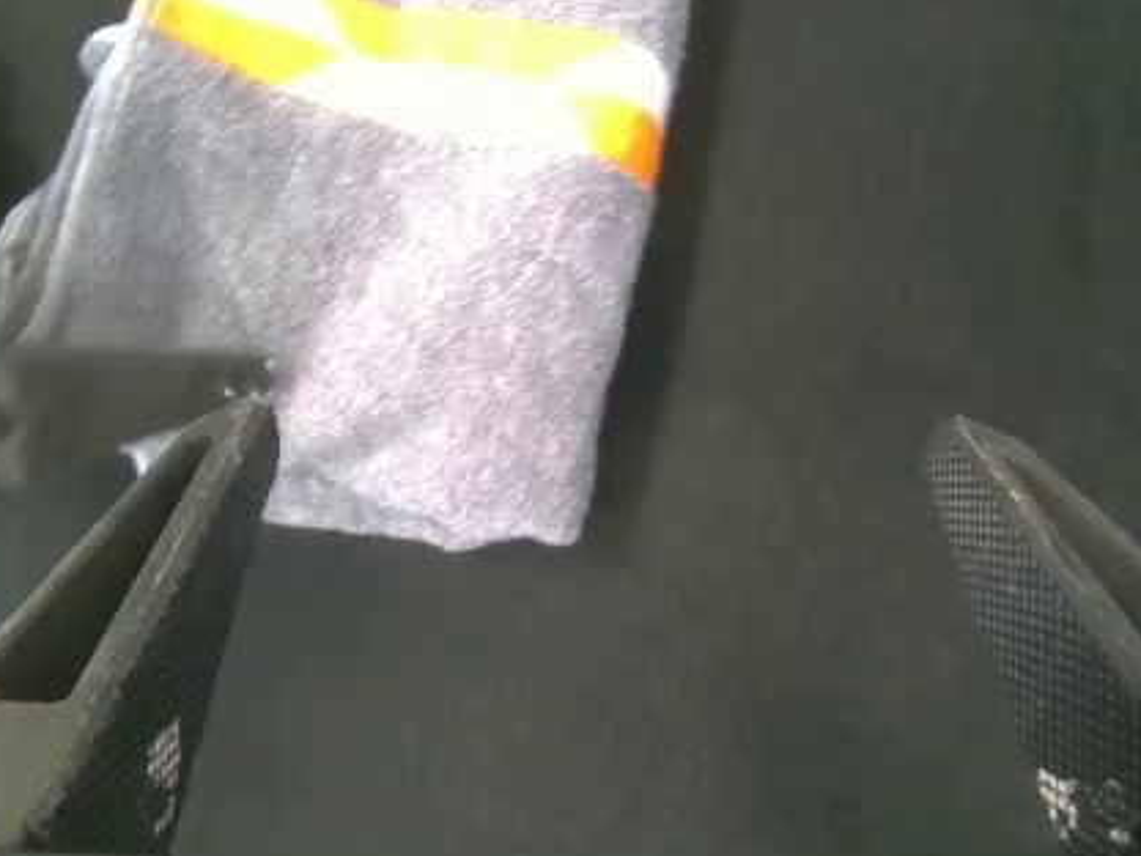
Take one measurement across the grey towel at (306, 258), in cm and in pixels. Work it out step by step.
Physical size ≈ 16.3 cm
Endpoints: (73, 132), (599, 417)
Size in the image = √((599 - 73)² + (417 - 132)²) = 598 px
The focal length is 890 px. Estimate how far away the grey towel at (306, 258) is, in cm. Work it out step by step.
Depth = focal length × physical size / size in the image = 890 × 16.3 / 598 = 24.3 cm
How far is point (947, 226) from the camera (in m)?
0.251
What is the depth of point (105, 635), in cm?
8.5
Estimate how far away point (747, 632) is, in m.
0.261
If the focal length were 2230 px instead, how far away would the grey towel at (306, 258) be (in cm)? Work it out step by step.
Depth = focal length × physical size / size in the image = 2230 × 16.3 / 598 = 60.8 cm
